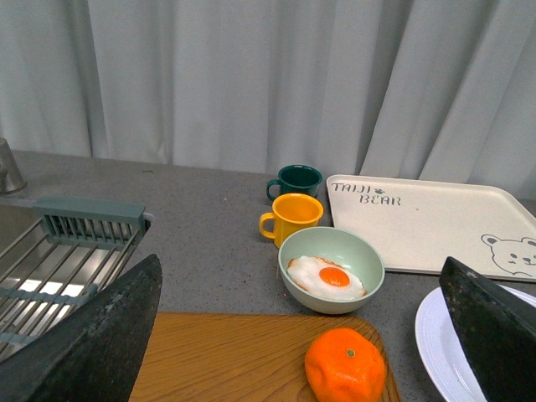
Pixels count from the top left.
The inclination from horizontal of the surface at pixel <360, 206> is 2°.
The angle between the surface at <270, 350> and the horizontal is 2°.
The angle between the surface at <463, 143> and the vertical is 6°.
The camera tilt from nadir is 58°.
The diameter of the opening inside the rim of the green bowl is 13 cm.
